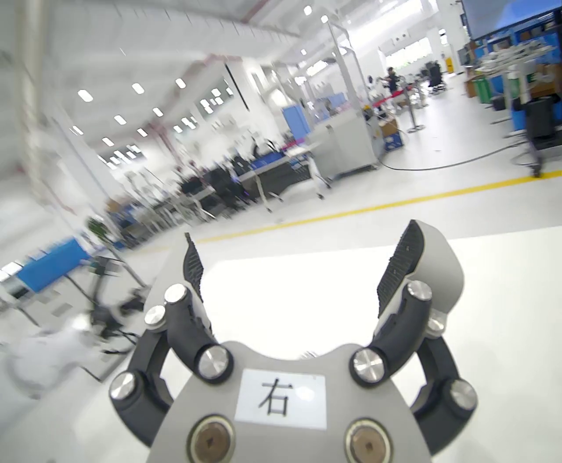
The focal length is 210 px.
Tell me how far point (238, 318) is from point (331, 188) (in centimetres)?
304.0

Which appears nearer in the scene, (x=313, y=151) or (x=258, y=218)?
(x=313, y=151)

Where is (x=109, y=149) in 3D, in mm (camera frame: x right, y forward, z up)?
(-4812, 5669, 1984)

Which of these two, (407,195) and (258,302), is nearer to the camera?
(258,302)

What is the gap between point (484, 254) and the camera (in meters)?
0.34

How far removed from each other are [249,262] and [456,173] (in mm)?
2282

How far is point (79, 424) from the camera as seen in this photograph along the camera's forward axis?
16.70 inches

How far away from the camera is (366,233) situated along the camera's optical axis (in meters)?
1.84

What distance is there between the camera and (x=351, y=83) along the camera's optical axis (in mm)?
2852

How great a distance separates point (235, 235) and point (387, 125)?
10.569 feet

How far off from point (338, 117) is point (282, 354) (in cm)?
321.6

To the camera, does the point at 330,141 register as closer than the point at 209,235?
Yes

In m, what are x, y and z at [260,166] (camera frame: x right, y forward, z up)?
(-0.309, 3.388, 0.867)

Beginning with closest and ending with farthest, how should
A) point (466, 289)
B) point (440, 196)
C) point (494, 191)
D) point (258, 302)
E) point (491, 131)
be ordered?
point (466, 289) < point (258, 302) < point (494, 191) < point (440, 196) < point (491, 131)

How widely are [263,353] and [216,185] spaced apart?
15.946 feet

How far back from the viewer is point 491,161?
5.953ft

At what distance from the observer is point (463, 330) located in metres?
0.26

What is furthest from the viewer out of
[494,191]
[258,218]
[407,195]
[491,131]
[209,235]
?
[209,235]

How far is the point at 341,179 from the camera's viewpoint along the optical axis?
344.1 cm

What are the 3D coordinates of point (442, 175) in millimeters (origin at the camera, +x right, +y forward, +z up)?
(1643, 2050, 447)

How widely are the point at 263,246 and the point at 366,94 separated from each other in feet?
9.63

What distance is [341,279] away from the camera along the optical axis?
45.8 cm

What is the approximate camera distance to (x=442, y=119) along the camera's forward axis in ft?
12.53
